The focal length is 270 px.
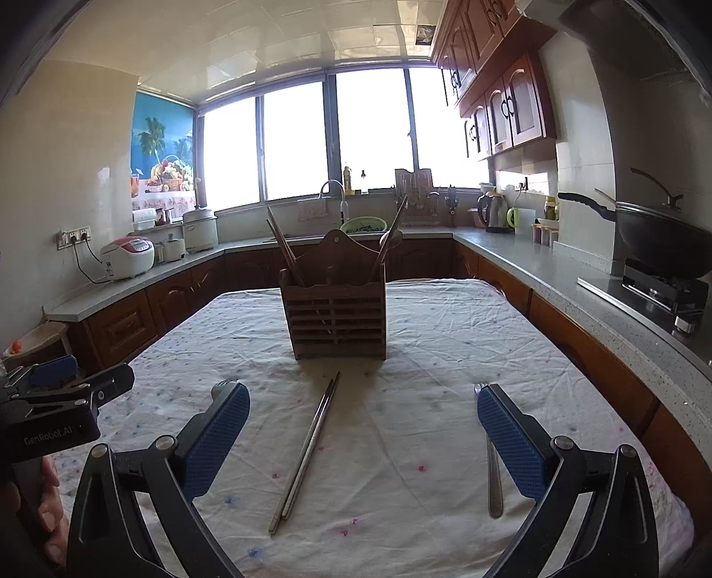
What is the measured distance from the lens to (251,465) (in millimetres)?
221

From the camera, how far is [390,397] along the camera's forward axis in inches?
12.49

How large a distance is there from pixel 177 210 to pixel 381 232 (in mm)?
1820

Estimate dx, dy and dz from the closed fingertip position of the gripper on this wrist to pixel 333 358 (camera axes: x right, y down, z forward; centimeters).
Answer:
(-4.4, 4.4, 28.4)

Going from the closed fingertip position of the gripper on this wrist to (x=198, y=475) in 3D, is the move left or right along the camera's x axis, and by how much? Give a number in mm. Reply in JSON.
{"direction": "left", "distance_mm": 51}

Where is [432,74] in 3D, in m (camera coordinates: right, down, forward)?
(0.612, -2.006, 1.686)

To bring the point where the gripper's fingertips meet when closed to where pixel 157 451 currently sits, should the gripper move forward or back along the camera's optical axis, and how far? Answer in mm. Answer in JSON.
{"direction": "back", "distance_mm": 75}

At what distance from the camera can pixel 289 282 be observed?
1.280 feet

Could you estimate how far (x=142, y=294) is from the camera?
3.129 feet

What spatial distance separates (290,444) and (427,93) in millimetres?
2554

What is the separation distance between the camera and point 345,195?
1958 mm

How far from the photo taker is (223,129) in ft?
6.574

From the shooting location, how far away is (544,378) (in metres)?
0.300

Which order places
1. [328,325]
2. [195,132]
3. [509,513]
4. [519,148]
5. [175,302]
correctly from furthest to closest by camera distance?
1. [195,132]
2. [175,302]
3. [519,148]
4. [328,325]
5. [509,513]

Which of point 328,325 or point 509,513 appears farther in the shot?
point 328,325

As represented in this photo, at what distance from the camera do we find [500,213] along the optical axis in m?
1.413

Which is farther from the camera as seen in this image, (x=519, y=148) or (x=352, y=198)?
(x=352, y=198)

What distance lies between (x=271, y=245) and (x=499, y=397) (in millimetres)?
1665

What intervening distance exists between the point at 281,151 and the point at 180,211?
1.054 m

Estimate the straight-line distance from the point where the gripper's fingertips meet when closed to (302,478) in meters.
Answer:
0.156

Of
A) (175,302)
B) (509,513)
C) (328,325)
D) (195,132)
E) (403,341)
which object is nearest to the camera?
(509,513)

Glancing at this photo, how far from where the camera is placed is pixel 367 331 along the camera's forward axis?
1.284ft

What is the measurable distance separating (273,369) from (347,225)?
157.2cm

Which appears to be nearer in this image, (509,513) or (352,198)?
(509,513)

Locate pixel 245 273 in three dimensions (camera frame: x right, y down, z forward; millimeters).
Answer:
(-753, -210, 1665)

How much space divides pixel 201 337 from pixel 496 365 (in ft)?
1.801

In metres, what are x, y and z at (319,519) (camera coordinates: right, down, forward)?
(-0.034, 0.172, 0.169)
